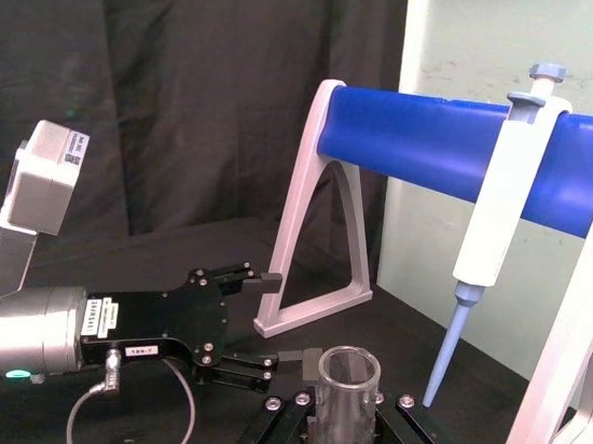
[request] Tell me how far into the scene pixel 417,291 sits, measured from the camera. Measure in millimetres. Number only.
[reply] 970
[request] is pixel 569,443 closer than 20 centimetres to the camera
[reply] no
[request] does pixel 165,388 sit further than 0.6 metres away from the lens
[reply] no
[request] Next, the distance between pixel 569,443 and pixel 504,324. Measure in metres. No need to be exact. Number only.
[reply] 0.48
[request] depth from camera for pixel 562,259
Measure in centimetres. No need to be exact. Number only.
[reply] 68
